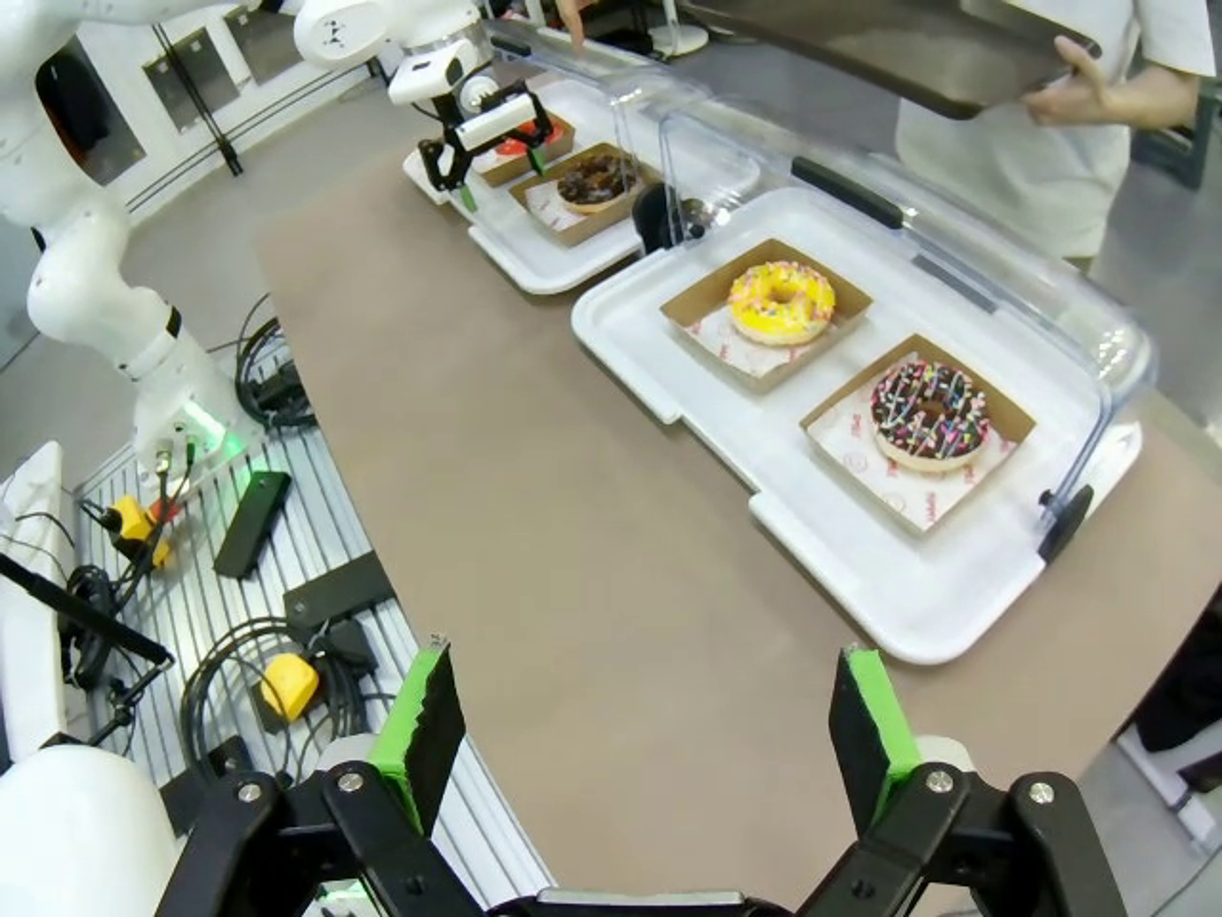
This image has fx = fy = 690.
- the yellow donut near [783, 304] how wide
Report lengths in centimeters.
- roughly 9.3cm
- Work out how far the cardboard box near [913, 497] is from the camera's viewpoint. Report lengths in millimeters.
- roughly 478mm
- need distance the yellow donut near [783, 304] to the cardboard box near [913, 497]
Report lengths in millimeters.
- roughly 206mm
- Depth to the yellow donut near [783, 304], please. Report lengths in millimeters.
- roughly 579mm
